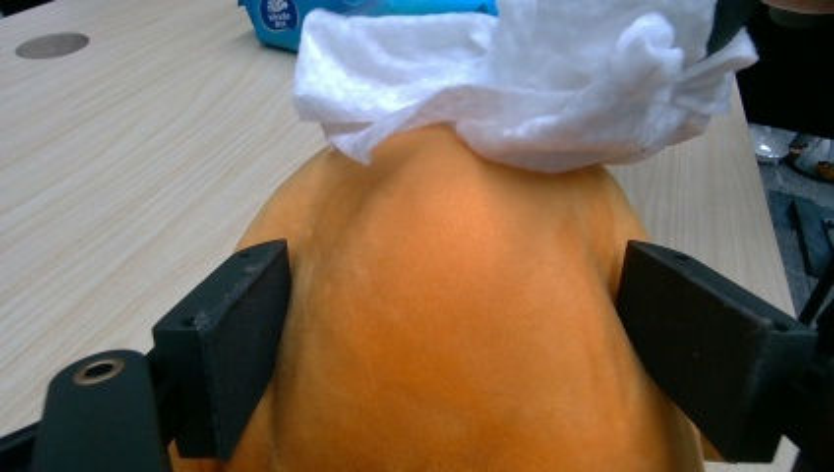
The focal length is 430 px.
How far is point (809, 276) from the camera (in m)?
1.037
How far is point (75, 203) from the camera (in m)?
0.218
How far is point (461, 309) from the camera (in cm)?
7.8
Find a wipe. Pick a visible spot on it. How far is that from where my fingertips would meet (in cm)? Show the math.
Where the fingertips would meet: at (453, 264), depth ≈ 11.4 cm
Wipe: at (569, 83), depth ≈ 8.6 cm
Ahead = object depth - fingertip depth = 8.6 - 11.4 = -2.8 cm
Right of the fingertips ≈ 2.1 cm
Down from the fingertips ≈ -3.8 cm
Straight-line distance = √(ahead² + right² + down²) = √((-2.8)² + 2.1² + (-3.8)²) = 5.2 cm
